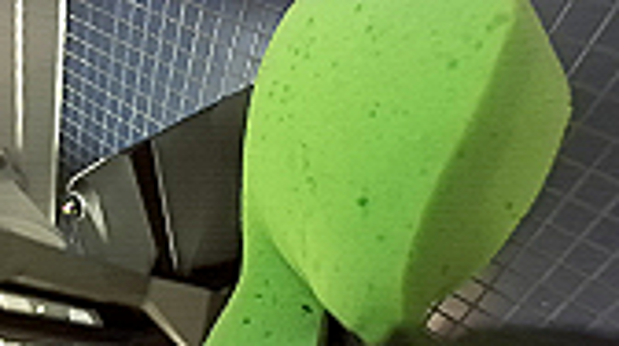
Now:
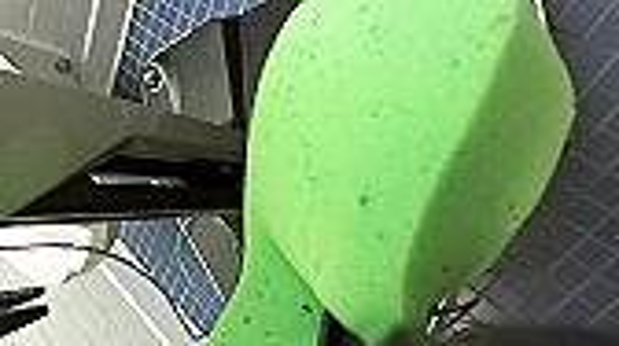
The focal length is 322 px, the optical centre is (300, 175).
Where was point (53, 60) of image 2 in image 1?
out of view
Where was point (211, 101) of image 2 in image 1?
[133, 235]
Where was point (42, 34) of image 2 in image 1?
out of view
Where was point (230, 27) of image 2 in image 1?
[141, 156]
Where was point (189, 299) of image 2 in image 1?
out of view
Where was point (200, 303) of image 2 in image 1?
out of view
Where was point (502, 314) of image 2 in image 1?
out of view
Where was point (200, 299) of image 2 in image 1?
out of view
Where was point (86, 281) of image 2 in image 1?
out of view
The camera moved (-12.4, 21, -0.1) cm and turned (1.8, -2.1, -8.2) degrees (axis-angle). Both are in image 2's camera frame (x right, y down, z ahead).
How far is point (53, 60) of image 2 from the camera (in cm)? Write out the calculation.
Same point in image 1: out of view, so can't triangulate
Depth ≈ 95.8 cm
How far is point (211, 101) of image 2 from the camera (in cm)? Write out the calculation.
Same point in image 1: (133, 235)
Lens distortion: small
Corrected for the turn = (133, 235) rotated by (-1.8, 2.1, 8.2) degrees = (139, 221)
Parallax in y = 221 - 101 = 120 px
Pixels from centre = 221 - 175 = 46 px
Depth = (focal length × move down - pixels from centre × move ahead) / parallax = (322 × 21 - 46 × (-0.1)) / 120 = (6762 - (-4.6)) / 120 = 6766.6 / 120 = 56.4 cm
